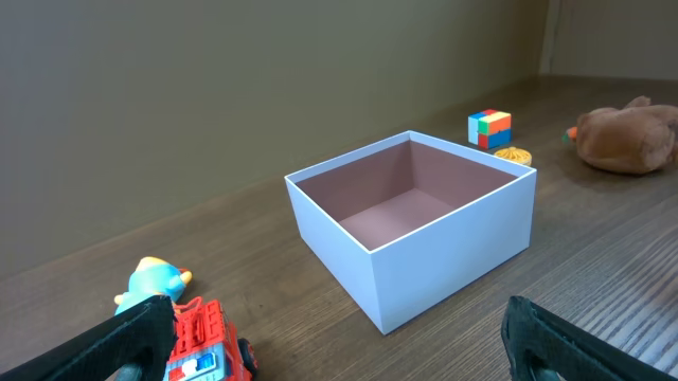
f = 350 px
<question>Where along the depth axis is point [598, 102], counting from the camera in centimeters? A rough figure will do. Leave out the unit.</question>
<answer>69</answer>
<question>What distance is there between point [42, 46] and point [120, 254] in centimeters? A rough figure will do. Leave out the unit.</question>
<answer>29</answer>
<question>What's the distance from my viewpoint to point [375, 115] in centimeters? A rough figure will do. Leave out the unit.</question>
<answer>73</answer>
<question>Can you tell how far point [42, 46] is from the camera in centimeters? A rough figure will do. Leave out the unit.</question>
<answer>43</answer>
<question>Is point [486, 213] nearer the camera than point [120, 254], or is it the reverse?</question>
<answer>point [486, 213]</answer>
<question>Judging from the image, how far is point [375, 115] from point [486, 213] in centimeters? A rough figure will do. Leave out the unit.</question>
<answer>47</answer>
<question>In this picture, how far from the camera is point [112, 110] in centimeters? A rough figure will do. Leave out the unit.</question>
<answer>49</answer>
